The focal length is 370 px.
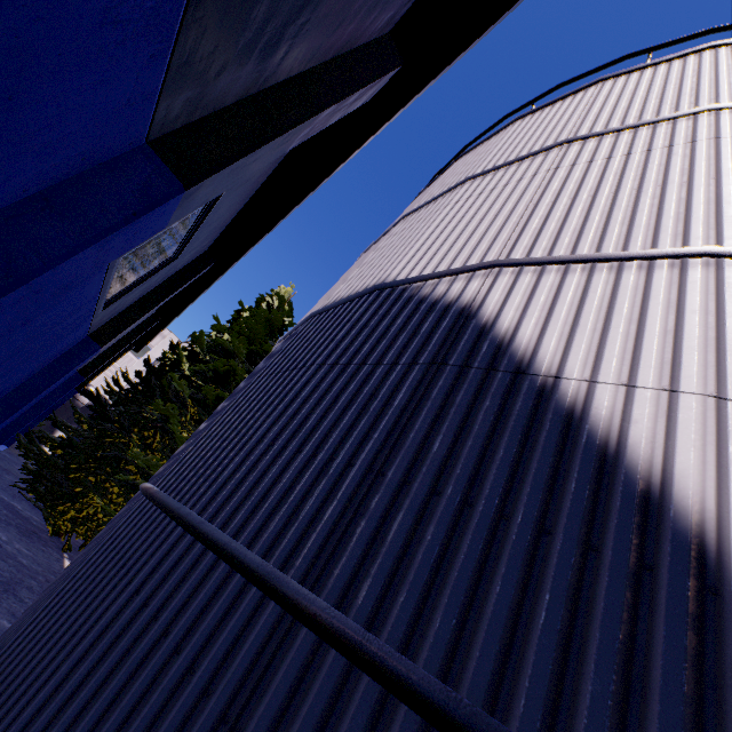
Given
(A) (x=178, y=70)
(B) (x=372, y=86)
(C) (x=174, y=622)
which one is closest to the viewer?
(C) (x=174, y=622)

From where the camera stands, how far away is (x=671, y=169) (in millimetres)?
3545

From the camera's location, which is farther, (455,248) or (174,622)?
(455,248)

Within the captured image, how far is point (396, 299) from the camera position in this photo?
3.98 m

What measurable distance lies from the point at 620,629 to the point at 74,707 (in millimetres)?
2798

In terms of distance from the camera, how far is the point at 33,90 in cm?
208

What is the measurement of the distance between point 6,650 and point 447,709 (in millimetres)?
3948

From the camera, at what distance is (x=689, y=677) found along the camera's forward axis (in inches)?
47.2

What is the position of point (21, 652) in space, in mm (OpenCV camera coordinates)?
(-2703, 2246, 2869)

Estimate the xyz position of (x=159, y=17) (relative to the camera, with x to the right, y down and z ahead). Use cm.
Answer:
(-129, -217, 228)

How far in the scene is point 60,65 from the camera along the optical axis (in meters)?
2.06

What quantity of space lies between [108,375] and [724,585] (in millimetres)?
41412

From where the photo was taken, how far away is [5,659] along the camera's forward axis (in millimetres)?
2961

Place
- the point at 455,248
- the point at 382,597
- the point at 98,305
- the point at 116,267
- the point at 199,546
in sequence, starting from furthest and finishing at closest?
the point at 98,305, the point at 116,267, the point at 455,248, the point at 199,546, the point at 382,597

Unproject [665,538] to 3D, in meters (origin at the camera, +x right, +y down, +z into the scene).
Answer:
(1.22, 0.70, 1.49)

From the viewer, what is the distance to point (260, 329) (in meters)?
17.5

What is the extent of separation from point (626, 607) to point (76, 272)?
4.65 meters

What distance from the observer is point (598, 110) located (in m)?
5.57

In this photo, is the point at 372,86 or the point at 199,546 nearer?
the point at 199,546

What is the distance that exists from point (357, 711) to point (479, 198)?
5466mm

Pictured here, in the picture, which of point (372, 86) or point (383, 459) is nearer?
point (383, 459)

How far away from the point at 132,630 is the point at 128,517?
5.89 feet

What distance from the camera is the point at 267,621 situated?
72.6 inches
